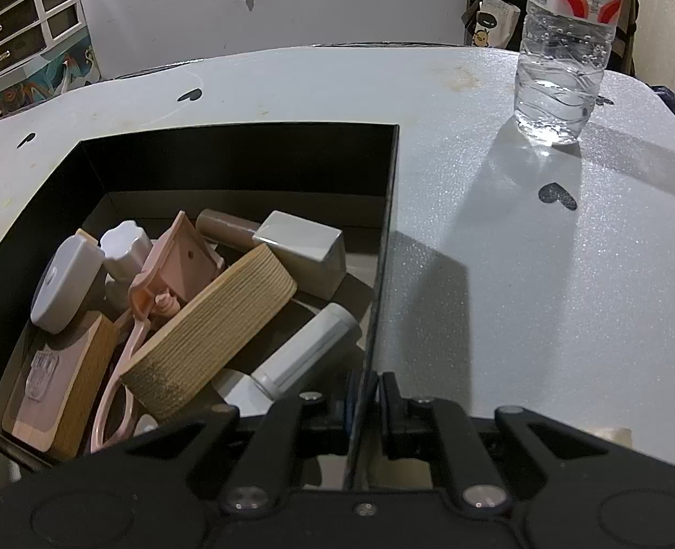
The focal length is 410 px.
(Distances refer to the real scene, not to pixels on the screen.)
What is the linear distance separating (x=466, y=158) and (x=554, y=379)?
0.537ft

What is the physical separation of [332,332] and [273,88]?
28.7 cm

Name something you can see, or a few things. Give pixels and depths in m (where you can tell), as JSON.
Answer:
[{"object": "black box", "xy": [229, 142], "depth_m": 0.197}, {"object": "white block", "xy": [301, 251], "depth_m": 0.178}, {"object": "white tube", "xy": [306, 354], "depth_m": 0.153}, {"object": "clear water bottle", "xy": [567, 27]}, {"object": "white rounded case", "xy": [63, 284], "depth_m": 0.158}]

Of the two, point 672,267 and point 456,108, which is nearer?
point 672,267

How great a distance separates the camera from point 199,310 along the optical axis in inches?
5.73

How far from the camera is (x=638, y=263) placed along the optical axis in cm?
19.4

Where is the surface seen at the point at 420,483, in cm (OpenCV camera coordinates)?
(3.0, 7.9, 13.6)

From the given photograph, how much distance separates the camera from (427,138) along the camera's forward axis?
0.922ft

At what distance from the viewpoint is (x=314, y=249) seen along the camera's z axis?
17.7 cm

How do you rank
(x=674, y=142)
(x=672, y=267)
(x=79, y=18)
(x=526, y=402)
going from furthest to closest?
1. (x=79, y=18)
2. (x=674, y=142)
3. (x=672, y=267)
4. (x=526, y=402)

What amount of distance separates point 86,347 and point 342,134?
0.154 meters

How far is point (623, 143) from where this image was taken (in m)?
0.269

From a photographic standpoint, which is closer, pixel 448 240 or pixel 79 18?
pixel 448 240

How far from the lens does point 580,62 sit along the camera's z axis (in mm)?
212

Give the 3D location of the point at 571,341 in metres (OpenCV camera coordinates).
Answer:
(0.112, 0.032, 0.170)

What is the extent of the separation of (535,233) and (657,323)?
0.091 m

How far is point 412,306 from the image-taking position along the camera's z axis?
193 mm

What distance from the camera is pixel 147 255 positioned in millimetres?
191
